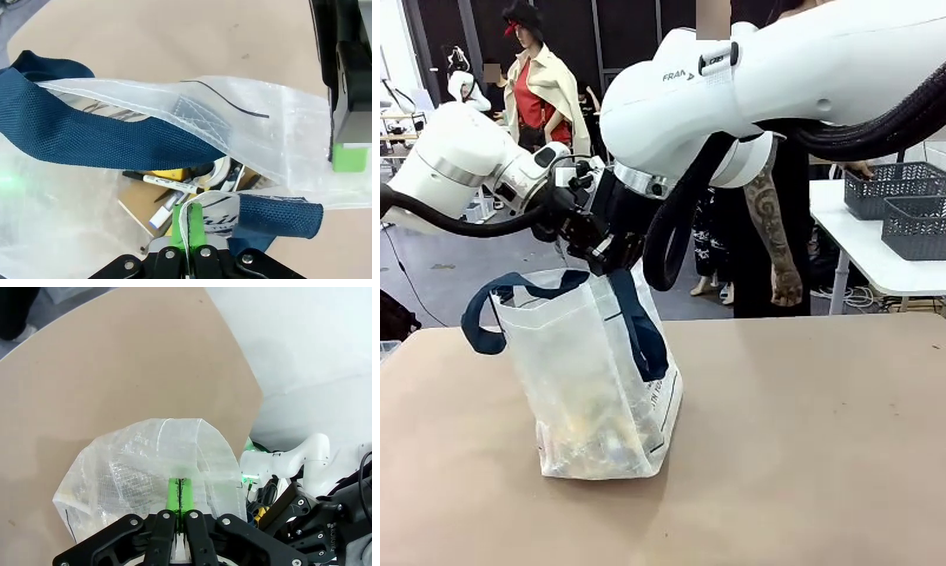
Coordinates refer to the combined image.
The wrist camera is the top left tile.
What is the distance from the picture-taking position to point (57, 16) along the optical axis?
1.575 feet

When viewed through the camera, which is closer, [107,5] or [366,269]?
[366,269]

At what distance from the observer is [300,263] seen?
0.331 metres

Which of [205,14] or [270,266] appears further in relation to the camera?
[205,14]

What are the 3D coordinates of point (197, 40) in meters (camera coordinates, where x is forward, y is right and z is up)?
(0.420, 0.020, 0.173)

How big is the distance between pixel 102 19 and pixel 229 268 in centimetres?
50.8

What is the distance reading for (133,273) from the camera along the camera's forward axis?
0.273 feet

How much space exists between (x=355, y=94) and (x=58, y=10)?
61.2 cm

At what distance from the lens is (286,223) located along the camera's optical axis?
0.130 meters

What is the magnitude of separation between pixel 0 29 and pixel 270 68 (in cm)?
223.7

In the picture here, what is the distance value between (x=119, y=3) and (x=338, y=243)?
591mm

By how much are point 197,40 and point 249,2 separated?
4.94 inches

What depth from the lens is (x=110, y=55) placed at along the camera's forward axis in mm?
446

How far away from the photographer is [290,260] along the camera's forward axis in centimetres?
33.7

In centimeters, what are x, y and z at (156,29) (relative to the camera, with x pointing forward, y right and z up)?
(43.7, -5.4, 20.3)

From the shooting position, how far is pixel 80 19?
0.469m

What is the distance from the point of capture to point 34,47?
48.3cm

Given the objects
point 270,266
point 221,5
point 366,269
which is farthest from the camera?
point 221,5

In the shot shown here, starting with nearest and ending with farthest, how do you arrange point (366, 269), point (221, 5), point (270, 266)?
point (270, 266) → point (366, 269) → point (221, 5)

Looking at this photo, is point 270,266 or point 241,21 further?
point 241,21

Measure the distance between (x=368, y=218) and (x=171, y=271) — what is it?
38.0 centimetres

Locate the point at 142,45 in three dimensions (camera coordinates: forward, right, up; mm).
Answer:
(437, -80, 172)

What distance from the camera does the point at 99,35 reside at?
45.5cm
